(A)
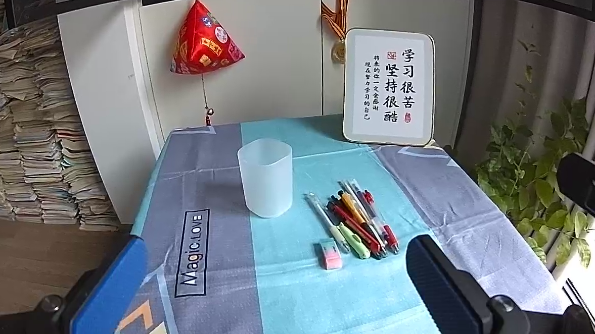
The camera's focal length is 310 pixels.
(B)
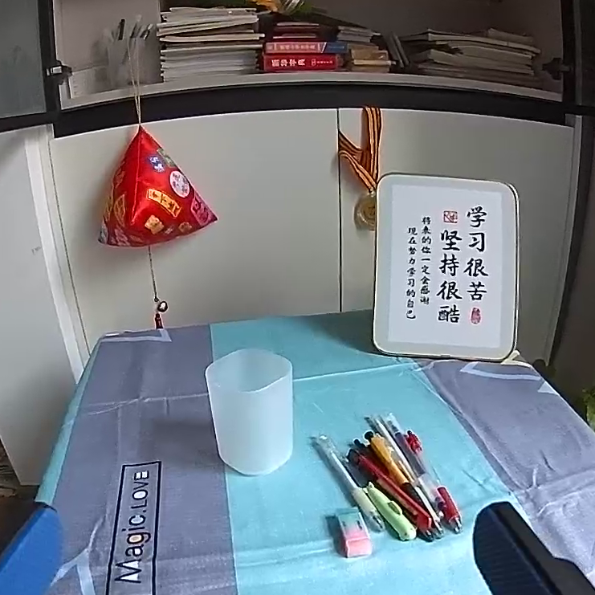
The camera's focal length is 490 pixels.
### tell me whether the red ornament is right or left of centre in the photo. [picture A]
left

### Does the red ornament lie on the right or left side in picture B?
left

